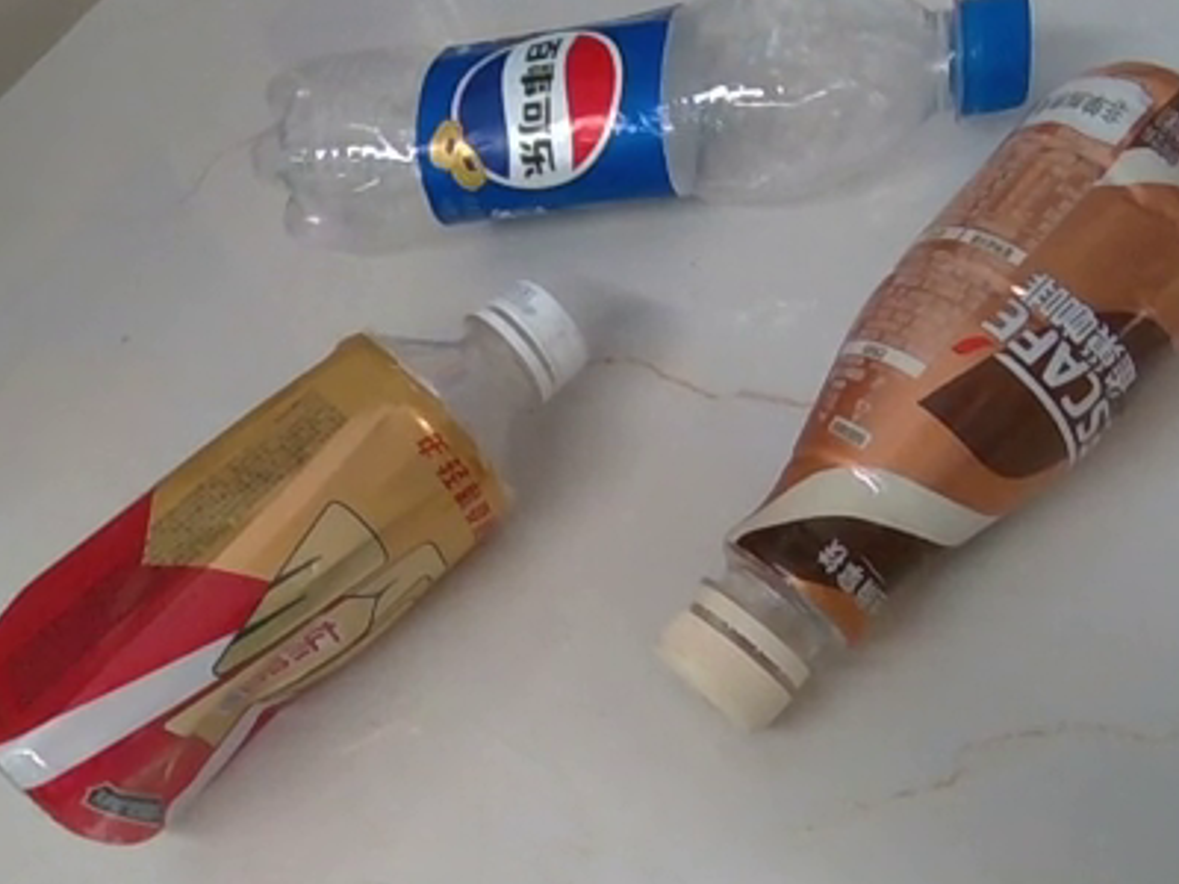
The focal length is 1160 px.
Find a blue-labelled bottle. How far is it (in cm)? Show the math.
Position in the image: (773, 86)
Edge pixels: (280, 183), (1029, 36)
Size in pixels = √((1029 - 280)² + (183 - 36)²) = 763 px
True size ≈ 22.4 cm
Depth = focal length · true size / size in pixels = 1160 · 22.4 / 763 = 34.1 cm
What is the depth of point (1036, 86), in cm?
33.5
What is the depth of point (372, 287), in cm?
40.1
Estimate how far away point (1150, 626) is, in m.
0.251
